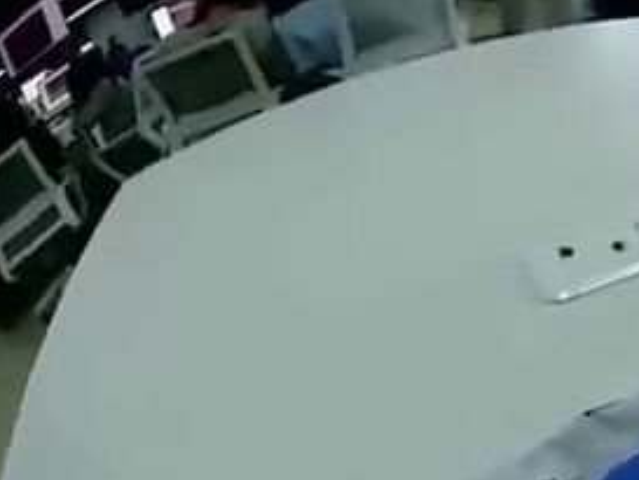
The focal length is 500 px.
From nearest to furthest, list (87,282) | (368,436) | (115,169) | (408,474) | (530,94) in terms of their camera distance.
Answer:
(408,474), (368,436), (530,94), (87,282), (115,169)

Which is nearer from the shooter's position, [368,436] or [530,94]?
[368,436]

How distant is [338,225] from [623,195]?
220 mm

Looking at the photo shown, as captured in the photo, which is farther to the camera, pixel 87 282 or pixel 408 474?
pixel 87 282

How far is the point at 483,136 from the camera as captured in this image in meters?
0.448

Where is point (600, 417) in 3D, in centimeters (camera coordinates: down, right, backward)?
(7.1, 11.4, -17.0)

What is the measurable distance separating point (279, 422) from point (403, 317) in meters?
0.094

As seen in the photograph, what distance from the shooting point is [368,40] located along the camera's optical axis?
172.7 cm

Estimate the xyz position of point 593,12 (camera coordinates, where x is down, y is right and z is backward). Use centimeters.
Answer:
(-132.8, 135.0, -221.6)

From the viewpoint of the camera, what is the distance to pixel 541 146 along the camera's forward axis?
40.0 cm

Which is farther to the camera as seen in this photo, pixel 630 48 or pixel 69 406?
pixel 630 48

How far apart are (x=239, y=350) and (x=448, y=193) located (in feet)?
0.650

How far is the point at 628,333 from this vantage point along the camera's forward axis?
21.3cm

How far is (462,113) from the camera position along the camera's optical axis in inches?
20.10

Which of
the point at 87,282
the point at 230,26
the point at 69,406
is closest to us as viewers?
the point at 69,406

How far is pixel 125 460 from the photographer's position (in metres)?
0.284

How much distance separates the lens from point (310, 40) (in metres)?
1.713

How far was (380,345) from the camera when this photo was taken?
0.275 m

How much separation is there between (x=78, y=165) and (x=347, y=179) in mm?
2373

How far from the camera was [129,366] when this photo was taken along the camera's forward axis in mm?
365

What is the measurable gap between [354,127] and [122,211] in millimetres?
353

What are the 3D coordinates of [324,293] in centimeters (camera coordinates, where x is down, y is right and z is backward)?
(3.6, 0.3, -33.5)

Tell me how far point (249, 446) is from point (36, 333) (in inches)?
106.01
